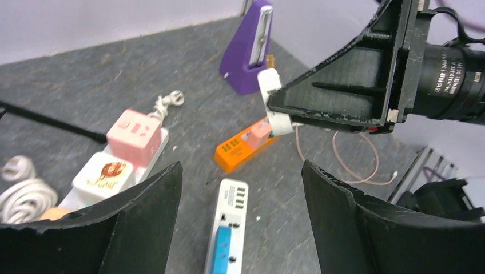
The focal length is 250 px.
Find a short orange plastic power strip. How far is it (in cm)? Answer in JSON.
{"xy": [234, 152], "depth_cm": 46.4}
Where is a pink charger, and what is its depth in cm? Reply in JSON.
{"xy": [134, 135], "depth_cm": 36.5}
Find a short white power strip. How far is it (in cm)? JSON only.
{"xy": [226, 242], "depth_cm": 30.6}
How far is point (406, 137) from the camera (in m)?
0.706
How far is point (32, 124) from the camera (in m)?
0.430
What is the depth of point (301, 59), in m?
0.831
